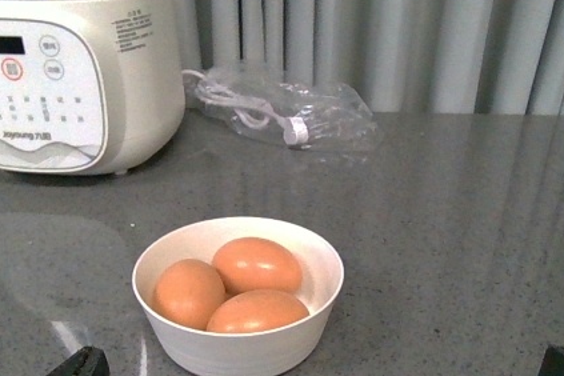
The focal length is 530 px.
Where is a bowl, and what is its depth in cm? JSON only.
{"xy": [262, 355], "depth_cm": 26.9}
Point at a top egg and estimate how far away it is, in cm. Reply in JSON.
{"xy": [250, 263], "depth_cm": 32.1}
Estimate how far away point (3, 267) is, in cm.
38.6
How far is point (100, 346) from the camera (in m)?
0.313
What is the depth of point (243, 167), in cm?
54.9
